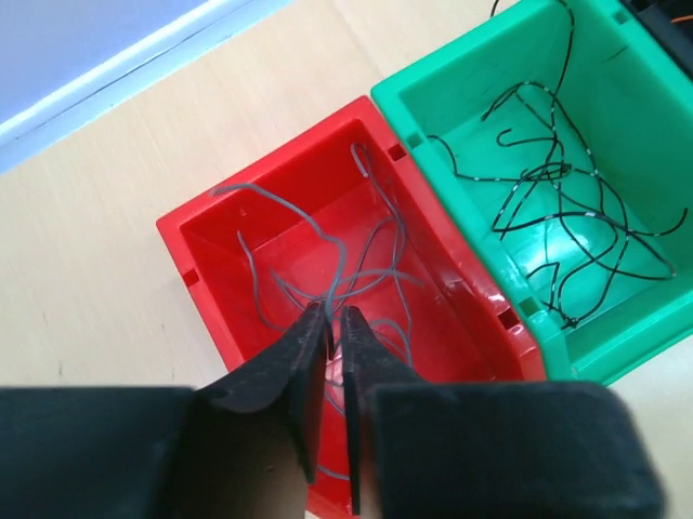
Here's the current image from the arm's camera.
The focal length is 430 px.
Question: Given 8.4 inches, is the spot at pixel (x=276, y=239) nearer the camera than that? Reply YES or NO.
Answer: NO

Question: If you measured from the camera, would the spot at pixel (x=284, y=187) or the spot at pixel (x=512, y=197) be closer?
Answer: The spot at pixel (x=284, y=187)

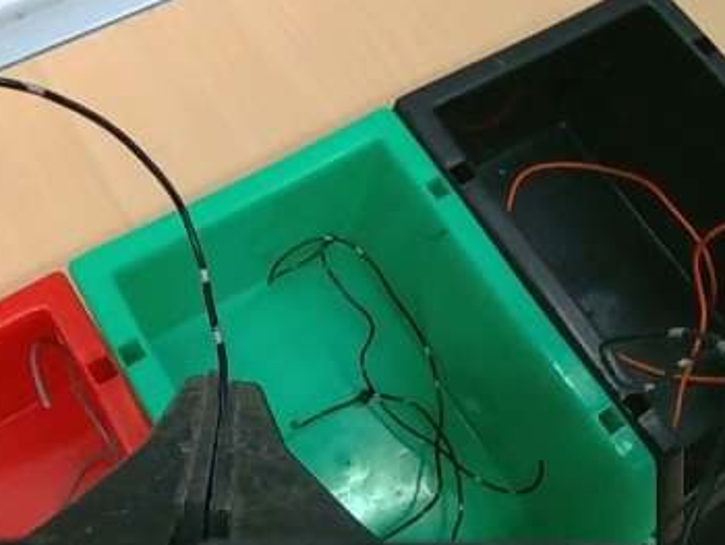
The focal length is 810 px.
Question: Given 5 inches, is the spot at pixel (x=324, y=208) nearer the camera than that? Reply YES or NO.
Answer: NO

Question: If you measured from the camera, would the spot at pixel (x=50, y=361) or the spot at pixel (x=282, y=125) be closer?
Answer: The spot at pixel (x=50, y=361)

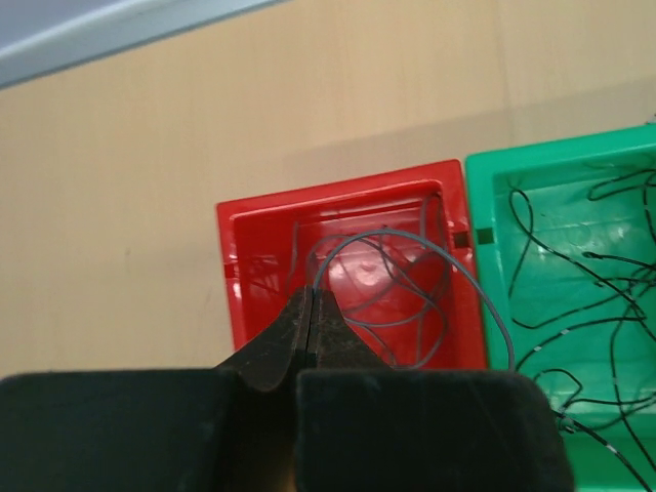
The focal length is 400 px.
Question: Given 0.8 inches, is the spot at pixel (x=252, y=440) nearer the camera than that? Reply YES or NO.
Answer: NO

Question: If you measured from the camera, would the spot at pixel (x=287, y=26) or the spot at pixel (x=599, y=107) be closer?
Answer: The spot at pixel (x=599, y=107)

